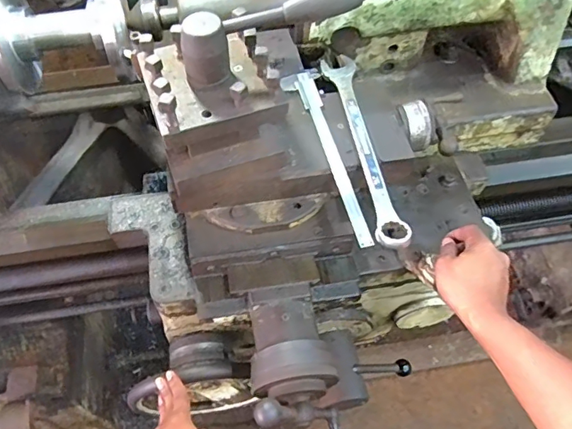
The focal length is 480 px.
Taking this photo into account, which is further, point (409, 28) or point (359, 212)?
point (409, 28)

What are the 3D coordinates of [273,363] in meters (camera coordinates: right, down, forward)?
(-0.016, 0.173, 0.570)

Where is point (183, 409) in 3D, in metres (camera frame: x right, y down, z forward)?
(-0.124, 0.234, 0.580)

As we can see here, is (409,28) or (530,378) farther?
(409,28)

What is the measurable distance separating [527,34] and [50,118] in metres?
0.877

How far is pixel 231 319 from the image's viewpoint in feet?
2.095

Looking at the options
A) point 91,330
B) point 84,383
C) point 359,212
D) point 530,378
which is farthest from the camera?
point 91,330

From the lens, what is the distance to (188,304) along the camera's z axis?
2.158 feet

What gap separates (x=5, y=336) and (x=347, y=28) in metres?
0.959

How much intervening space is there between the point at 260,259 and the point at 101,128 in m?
0.538

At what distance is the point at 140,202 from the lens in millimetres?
724

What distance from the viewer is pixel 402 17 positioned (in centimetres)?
70.0

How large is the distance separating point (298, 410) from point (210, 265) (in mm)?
209

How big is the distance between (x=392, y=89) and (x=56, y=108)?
2.094 ft

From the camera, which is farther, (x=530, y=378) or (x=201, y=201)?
(x=201, y=201)

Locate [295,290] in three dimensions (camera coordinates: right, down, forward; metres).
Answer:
(0.011, 0.098, 0.632)

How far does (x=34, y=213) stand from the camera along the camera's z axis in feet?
2.527

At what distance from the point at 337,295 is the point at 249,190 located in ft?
0.604

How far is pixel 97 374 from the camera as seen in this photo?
4.073 ft

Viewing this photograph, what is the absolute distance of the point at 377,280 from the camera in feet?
2.271

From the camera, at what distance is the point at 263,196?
62.7cm

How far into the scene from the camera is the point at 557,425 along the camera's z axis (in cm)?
44.6

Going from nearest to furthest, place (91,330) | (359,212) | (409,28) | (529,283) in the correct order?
(359,212)
(409,28)
(91,330)
(529,283)
